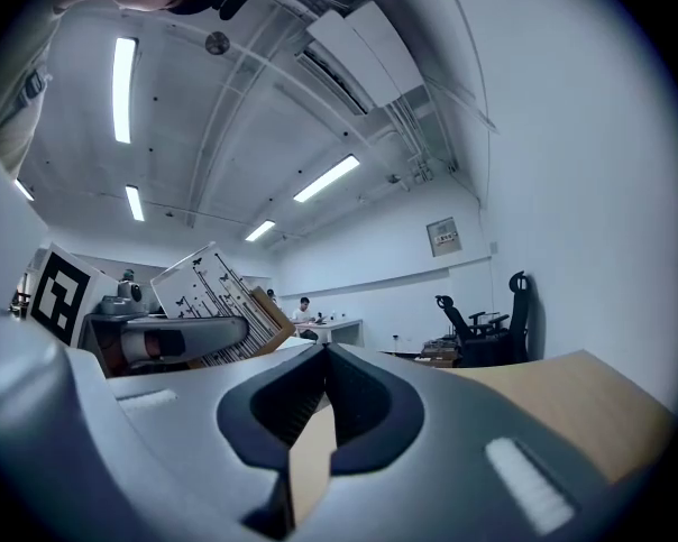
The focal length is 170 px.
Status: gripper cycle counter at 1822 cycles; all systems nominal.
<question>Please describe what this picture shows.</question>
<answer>The picture is a wide-angle view past a gripper's dark fingers into a white-walled room with ceiling lights, black chairs on the right, a patterned box on the left, and a person seated at a table in the background.</answer>
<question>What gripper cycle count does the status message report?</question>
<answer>1822 cycles</answer>
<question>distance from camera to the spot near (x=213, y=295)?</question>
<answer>0.5 feet</answer>
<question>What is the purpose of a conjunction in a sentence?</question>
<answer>A conjunction joins words, phrases, or clauses together.</answer>
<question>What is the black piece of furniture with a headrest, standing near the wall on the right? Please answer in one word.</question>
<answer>Chair</answer>
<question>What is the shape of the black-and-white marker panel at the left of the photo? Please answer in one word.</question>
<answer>Square</answer>
